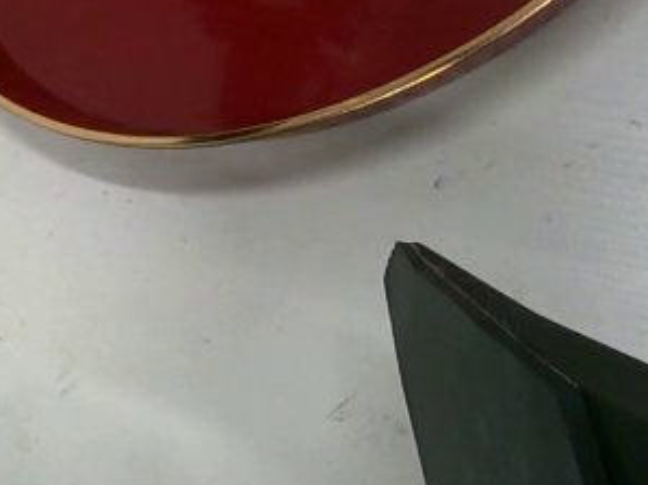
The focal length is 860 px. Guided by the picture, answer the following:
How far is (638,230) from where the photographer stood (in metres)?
0.200

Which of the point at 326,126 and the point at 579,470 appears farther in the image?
the point at 326,126

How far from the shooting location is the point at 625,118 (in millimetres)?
206

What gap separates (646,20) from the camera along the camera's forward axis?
208 millimetres

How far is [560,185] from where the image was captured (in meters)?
0.208

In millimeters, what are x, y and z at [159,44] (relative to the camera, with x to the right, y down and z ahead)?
(-50, -61, 254)

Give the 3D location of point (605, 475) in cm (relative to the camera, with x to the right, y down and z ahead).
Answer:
(2.4, 2.0, 7.9)

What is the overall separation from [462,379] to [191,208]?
5.61 inches

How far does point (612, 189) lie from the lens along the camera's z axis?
0.204 metres

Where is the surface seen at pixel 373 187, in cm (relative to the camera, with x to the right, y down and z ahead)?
(1.2, -1.5, 22.5)

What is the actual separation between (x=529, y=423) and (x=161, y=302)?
0.161m

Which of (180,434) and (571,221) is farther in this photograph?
(180,434)

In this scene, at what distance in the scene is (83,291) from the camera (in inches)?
9.93

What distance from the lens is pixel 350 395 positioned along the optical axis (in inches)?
8.51

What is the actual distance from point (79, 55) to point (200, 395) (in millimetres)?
117

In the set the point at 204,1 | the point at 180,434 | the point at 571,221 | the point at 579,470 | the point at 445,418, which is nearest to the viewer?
the point at 579,470

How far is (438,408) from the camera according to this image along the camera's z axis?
127 mm

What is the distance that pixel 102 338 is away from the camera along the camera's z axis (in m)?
0.246

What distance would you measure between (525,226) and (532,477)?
4.72 inches

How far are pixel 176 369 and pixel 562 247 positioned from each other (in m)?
0.104

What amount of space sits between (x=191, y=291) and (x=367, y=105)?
0.075 metres

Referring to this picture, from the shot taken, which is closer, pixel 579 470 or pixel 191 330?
pixel 579 470

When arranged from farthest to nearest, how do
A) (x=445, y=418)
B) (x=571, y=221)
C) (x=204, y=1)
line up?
(x=204, y=1) → (x=571, y=221) → (x=445, y=418)
